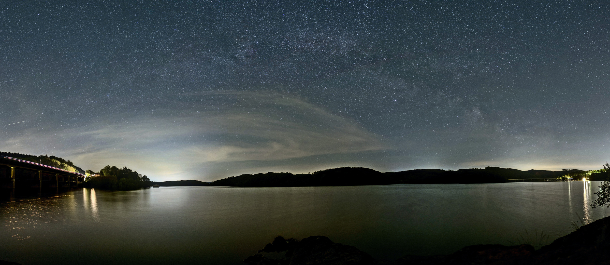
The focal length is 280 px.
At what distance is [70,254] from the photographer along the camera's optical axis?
18125 millimetres

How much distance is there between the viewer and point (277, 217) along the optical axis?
37.5m

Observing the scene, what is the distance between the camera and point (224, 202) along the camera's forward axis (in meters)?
73.8

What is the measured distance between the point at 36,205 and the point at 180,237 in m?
45.3

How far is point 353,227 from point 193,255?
16.3 meters

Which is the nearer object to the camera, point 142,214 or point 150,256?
point 150,256

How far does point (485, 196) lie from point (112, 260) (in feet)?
270

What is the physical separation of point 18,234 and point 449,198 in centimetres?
7538

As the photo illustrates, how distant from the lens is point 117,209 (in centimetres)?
4859

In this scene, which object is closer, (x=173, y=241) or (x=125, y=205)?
(x=173, y=241)

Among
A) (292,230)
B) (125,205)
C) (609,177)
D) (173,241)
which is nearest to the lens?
(609,177)

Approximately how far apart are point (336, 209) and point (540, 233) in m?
28.5

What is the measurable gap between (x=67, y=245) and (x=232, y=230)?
42.2 ft

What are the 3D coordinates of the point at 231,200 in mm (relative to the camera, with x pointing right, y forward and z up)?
(-20641, 78000, -19258)

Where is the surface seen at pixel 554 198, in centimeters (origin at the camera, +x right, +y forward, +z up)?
(5941, 6606, -1578)

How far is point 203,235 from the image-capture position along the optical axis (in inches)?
1002

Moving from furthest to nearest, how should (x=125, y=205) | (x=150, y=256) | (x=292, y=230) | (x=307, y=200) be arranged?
1. (x=307, y=200)
2. (x=125, y=205)
3. (x=292, y=230)
4. (x=150, y=256)

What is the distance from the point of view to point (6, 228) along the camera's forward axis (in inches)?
1005

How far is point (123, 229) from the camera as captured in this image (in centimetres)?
2838

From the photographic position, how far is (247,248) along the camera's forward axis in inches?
786

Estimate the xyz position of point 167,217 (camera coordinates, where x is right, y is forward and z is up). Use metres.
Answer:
(-19.79, 39.91, -12.22)

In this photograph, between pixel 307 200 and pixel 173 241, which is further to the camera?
pixel 307 200

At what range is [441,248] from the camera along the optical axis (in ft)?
63.1
